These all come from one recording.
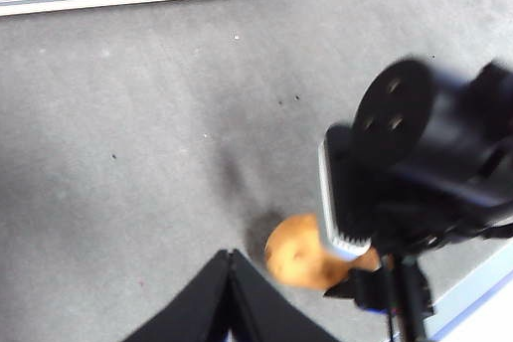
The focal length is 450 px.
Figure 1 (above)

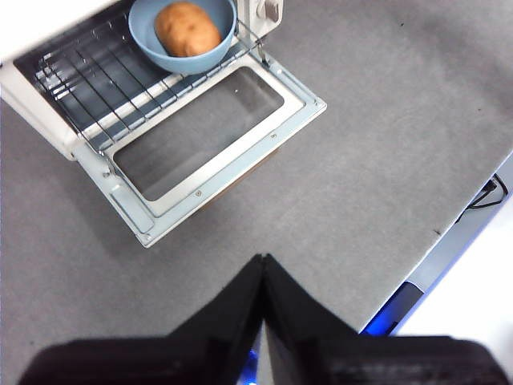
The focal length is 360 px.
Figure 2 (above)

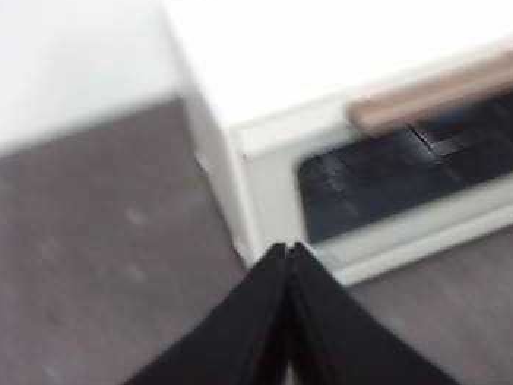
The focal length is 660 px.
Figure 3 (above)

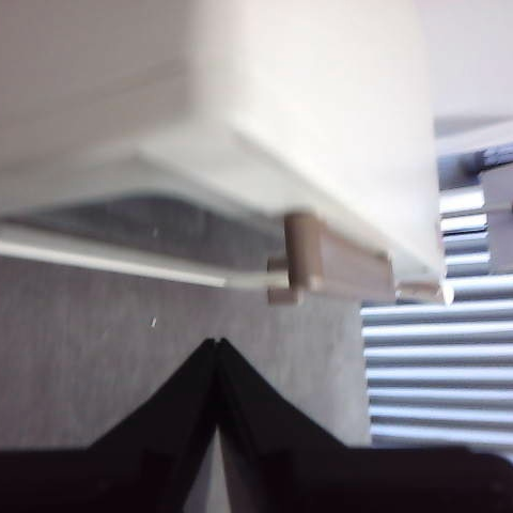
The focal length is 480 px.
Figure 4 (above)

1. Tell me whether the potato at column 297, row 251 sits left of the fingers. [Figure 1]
no
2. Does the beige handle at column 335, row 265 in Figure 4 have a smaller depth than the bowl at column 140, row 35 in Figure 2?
yes
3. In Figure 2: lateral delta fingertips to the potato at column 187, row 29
3.5 in left
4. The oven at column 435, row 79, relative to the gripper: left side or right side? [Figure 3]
right
